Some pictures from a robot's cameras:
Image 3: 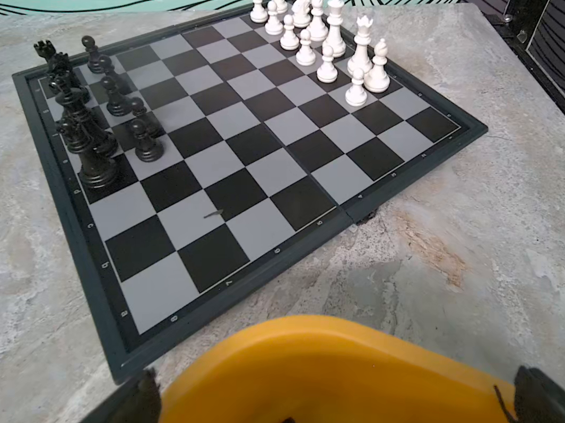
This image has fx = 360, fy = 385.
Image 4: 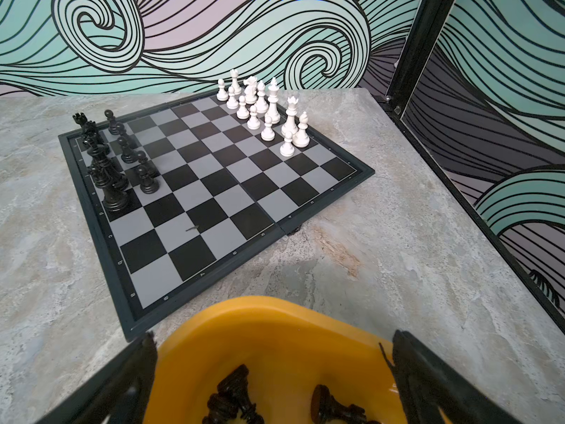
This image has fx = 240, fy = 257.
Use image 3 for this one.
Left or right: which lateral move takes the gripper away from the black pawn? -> right
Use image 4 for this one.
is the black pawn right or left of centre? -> left
